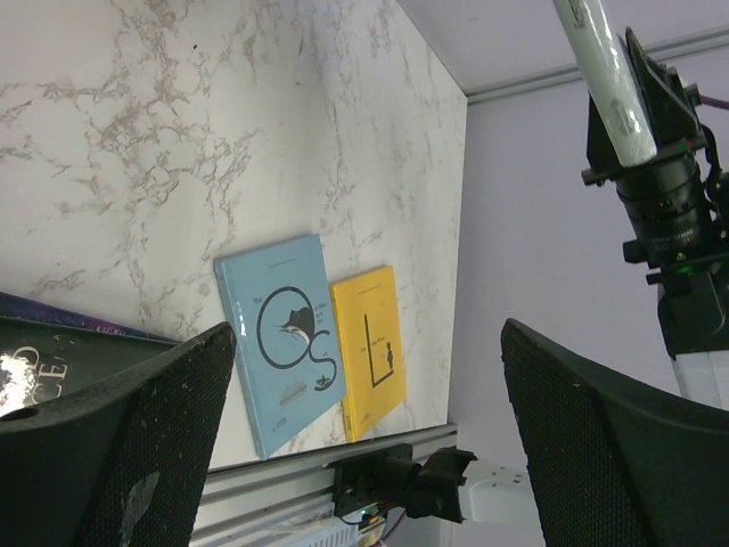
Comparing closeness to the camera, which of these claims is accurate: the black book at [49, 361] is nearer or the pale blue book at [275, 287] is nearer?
the black book is nearer

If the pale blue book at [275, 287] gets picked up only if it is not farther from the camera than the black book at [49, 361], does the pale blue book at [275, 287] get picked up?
no

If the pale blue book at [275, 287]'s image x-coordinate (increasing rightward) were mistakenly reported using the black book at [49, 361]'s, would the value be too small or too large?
too small

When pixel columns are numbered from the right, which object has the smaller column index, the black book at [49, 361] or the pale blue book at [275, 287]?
the pale blue book

